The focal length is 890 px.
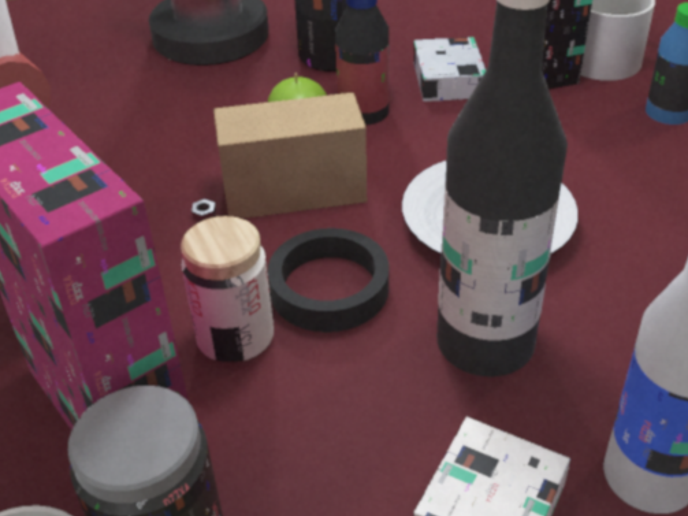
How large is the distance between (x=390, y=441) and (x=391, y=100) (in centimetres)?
44.1

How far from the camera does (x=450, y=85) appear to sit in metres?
0.932

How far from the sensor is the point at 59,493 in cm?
59.8

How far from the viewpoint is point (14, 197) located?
460mm

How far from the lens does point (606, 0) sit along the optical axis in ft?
3.250

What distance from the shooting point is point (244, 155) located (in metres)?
0.760

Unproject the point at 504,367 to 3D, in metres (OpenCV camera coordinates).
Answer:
(0.118, 0.080, 0.655)

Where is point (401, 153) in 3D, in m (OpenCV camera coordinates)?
(0.057, -0.103, 0.873)

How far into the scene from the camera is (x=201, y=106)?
3.114ft

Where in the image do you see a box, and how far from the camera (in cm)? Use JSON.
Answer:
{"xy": [447, 67], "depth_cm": 93.8}

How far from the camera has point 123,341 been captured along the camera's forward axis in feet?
1.641

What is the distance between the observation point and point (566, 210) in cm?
77.5

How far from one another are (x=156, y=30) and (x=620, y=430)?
70.0cm

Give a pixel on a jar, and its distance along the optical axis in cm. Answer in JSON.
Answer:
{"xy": [149, 494], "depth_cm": 46.2}
